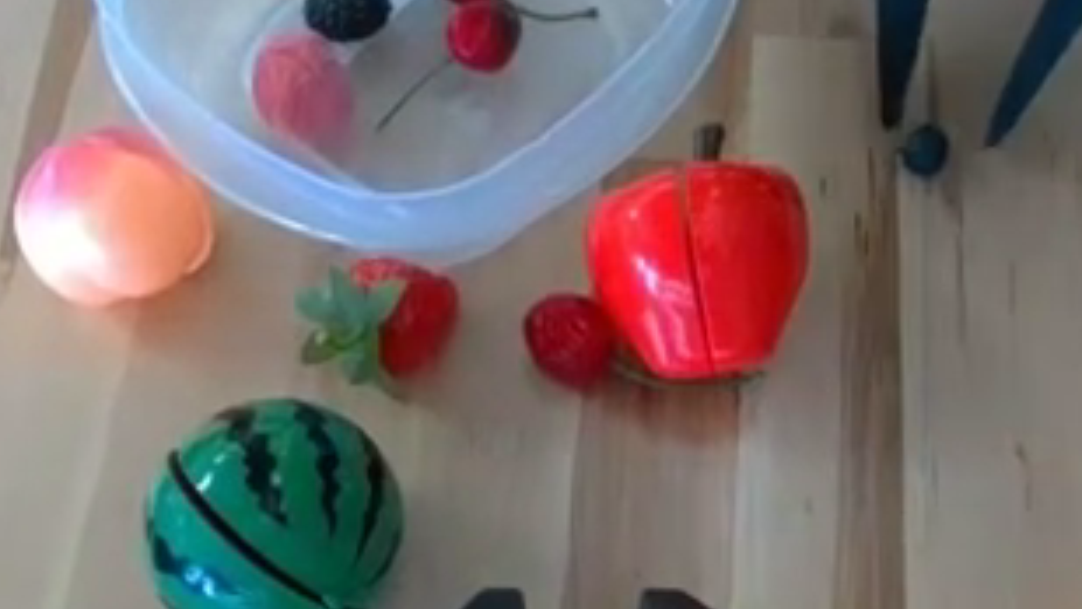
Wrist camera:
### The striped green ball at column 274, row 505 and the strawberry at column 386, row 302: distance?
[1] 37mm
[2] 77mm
2

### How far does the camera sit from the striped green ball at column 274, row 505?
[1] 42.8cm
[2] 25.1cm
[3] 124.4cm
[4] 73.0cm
2

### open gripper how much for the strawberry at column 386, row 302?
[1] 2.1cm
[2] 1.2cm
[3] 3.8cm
3

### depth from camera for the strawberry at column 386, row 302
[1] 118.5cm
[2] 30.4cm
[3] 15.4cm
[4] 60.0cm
2

